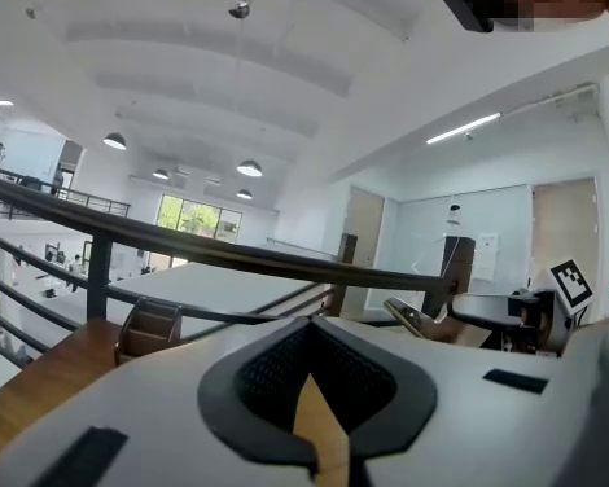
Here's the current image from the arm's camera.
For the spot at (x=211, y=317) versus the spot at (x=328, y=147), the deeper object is the spot at (x=328, y=147).
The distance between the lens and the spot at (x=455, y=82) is 3.2ft.
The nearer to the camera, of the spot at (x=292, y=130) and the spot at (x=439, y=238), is the spot at (x=439, y=238).
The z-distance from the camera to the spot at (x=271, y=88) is 10.0ft.
